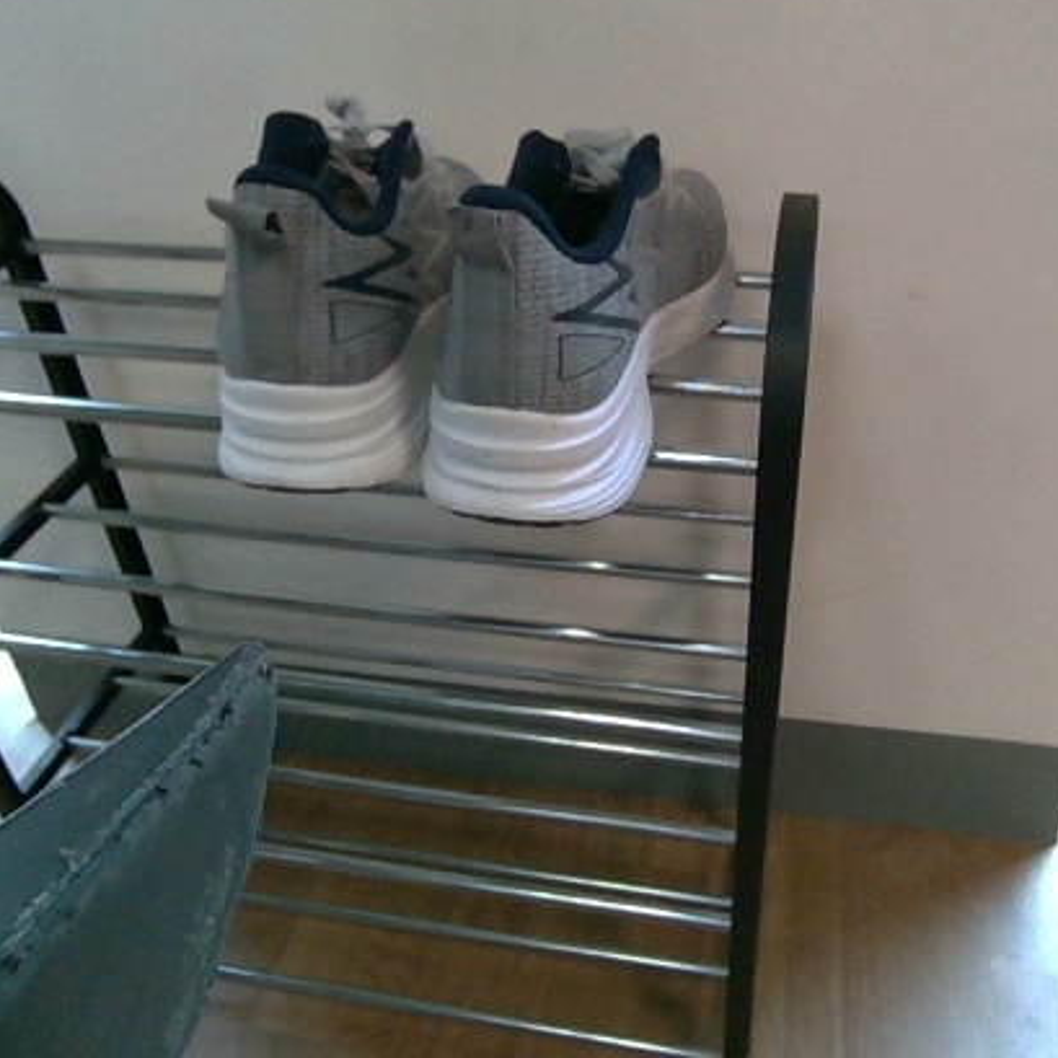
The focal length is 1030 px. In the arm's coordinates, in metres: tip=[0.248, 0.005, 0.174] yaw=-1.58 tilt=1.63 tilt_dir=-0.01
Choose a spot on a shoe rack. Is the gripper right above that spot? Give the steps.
Shoe rack: at (769, 593)
Spot straight below the gripper: below the image
Offset right in the image ~ 0.049 m
Offset up in the image ~ 0.292 m
Image right, in the arm's axes = (cos(yaw), sin(yaw)) = (cos(-1.58), sin(-1.58)) = (-0.009, -1.000)
Image up, in the arm's axes = (-sin(yaw), cos(yaw)) = (1.000, -0.009)
Move = offset right * image right + offset up * image up = 0.049 * (-0.009, -1.000) + 0.292 * (1.000, -0.009) = (0.292, -0.052) m
Goal = tip + move = (0.248, 0.005) + (0.292, -0.052) = (0.540, -0.047) m
Length of the move = sqrt(0.292**2 + (-0.052)**2) = 0.297 m
Lined up (within 0.02 m)? 0.297 >= 0.02, so no
